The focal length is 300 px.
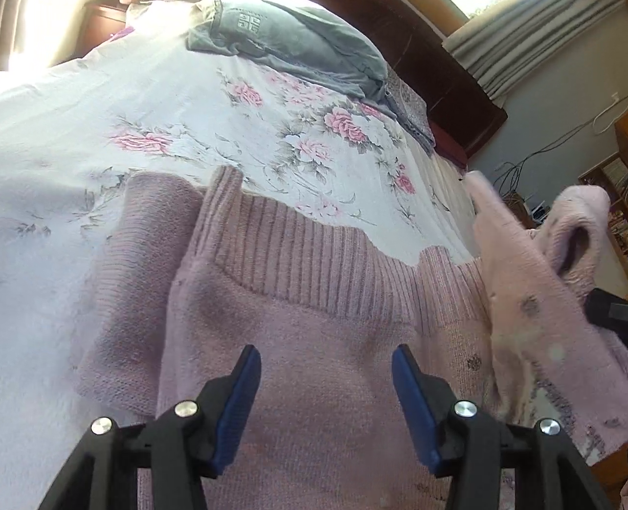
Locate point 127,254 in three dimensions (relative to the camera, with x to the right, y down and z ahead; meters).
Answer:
(-0.103, -0.002, 0.143)

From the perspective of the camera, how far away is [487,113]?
1.47 metres

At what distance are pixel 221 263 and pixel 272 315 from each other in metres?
0.05

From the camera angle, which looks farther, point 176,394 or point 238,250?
point 238,250

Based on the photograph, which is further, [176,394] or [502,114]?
[502,114]

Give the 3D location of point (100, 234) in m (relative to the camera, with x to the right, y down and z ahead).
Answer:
(-0.164, -0.019, 0.187)

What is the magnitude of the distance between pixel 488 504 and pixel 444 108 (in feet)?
6.07

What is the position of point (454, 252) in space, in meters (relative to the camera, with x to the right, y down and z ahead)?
(0.387, -0.012, 0.769)

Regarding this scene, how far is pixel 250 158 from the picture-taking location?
1.734 ft

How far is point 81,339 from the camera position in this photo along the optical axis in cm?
14.0

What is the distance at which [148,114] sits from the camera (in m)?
0.41

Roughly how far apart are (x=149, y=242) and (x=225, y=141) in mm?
405

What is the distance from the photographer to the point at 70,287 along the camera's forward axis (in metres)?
0.15

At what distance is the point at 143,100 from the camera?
0.42 meters

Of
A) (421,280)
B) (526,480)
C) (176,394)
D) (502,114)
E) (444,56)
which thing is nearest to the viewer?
(526,480)

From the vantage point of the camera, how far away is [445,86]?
1.38 meters

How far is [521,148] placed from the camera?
1.74m

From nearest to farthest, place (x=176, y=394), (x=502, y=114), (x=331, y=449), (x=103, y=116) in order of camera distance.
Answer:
(x=176, y=394) < (x=331, y=449) < (x=103, y=116) < (x=502, y=114)

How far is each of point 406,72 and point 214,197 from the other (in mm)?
1586

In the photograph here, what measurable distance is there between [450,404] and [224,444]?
0.07 m

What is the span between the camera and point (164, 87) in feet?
1.53

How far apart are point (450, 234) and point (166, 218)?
33.57 inches

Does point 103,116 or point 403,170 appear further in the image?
point 403,170
